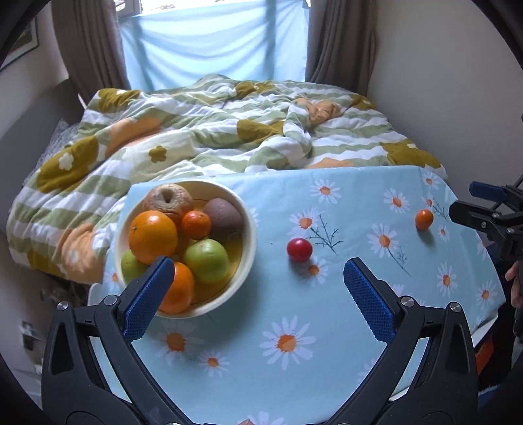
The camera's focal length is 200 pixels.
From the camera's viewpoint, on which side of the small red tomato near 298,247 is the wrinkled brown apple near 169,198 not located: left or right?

Right

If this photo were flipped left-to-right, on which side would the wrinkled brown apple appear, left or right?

Right

